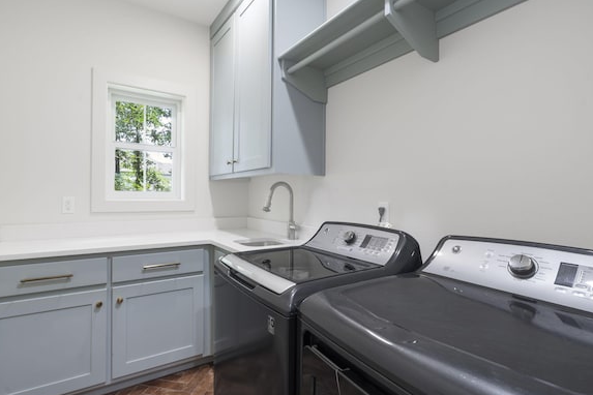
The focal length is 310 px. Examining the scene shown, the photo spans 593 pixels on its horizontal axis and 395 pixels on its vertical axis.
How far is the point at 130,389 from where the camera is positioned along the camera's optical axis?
1.87 metres

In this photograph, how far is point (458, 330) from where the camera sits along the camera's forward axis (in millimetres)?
654

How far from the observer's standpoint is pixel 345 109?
1.81m

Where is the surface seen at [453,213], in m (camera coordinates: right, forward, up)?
(0.63, 1.28, -0.06)

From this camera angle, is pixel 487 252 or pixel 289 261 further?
pixel 289 261

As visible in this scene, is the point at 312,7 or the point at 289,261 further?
the point at 312,7

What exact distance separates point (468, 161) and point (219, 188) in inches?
79.1

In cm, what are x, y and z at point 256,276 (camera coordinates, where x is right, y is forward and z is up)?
(-15, 115, -29)

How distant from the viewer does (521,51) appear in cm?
109

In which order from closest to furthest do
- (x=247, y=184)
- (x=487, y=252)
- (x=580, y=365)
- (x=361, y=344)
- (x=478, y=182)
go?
(x=580, y=365), (x=361, y=344), (x=487, y=252), (x=478, y=182), (x=247, y=184)

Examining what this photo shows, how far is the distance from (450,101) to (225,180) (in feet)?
6.41

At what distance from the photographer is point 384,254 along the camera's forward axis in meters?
1.26

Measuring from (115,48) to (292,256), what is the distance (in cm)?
206

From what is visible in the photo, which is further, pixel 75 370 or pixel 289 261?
pixel 75 370

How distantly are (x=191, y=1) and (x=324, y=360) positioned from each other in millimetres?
2553

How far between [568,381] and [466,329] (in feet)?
0.62

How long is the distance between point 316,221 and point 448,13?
1.27 meters

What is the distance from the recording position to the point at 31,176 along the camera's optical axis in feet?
6.52

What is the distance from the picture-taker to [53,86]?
2.05 m

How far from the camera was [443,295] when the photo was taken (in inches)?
34.6

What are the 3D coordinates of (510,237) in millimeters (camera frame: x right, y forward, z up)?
(746, 1116, -139)

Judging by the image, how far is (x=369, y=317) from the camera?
0.73 metres

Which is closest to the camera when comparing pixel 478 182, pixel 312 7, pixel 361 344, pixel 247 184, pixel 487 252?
pixel 361 344
